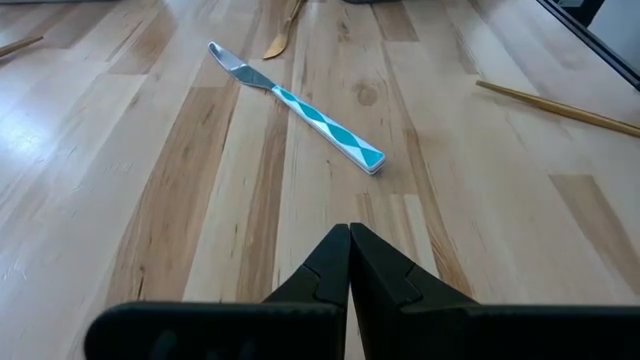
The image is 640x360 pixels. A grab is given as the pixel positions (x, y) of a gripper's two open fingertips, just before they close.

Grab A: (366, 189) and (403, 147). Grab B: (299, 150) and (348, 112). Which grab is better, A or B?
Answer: B

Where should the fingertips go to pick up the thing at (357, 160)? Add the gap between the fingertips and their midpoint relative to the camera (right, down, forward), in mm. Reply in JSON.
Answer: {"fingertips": [[301, 134], [334, 115]], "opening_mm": 33, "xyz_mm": [-3, -45, 248]}

